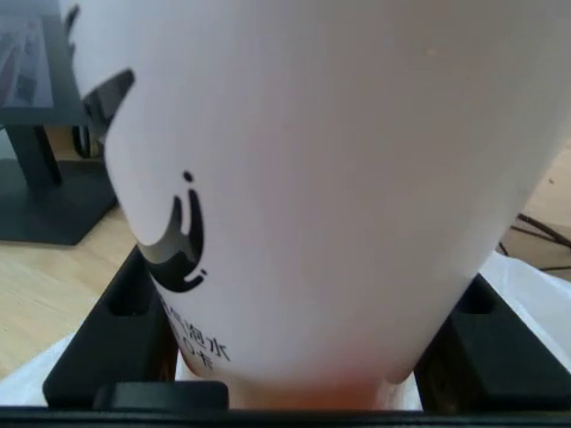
From the camera's viewpoint, the closer of the bag seen at x=558, y=310 and the bottle seen at x=357, y=178 is the bottle.
Of the spot at pixel x=85, y=252 and the spot at pixel x=164, y=403, the one in front from the camera's view is the spot at pixel x=164, y=403.
As the crow flies, the bag seen at x=558, y=310 to the spot at pixel x=124, y=337 is 21 centimetres.
The vector from the bottle seen at x=357, y=178 to the spot at pixel x=127, y=342 has a length of 5 centimetres.
From the viewpoint of this photo, the spot at pixel x=308, y=76 is 4 centimetres away.
Seen from the camera, the spot at pixel x=127, y=342 lies at a depth of 7 centimetres.
The camera sees the spot at pixel x=42, y=234 at a depth of 37 centimetres.
As the crow flies, the spot at pixel x=164, y=403 to the spot at pixel x=308, y=76 is 5 centimetres.
